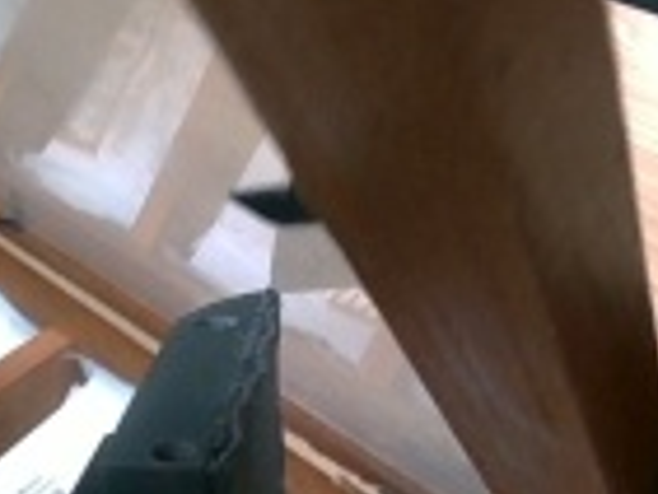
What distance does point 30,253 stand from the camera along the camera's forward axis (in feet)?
0.735

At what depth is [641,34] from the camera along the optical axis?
380 mm

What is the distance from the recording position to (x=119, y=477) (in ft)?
0.237

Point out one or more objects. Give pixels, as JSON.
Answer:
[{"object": "glass lid", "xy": [436, 104]}]

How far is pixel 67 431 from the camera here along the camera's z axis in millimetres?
196

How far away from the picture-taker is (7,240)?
0.229 m

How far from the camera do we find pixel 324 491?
17.1 centimetres
